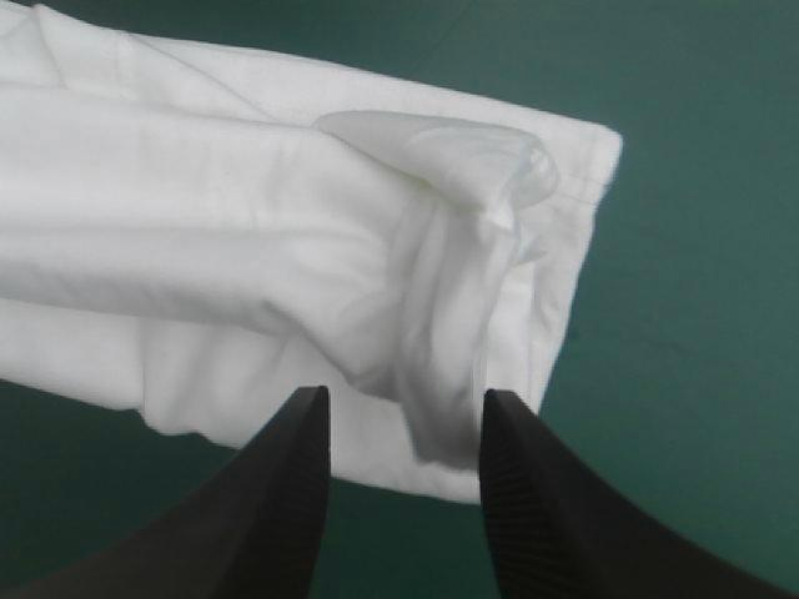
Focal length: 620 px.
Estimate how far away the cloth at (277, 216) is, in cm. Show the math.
Actual size ≈ 12.7 cm
Edges: (226, 444), (313, 60)
Size in pixels = √((313 - 226)² + (444 - 60)²) = 394 px
Distance = focal length × actual size / size in pixels = 620 × 12.7 / 394 = 20.0 cm
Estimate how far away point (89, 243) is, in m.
0.18
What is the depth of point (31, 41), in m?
0.20
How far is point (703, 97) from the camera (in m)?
0.20
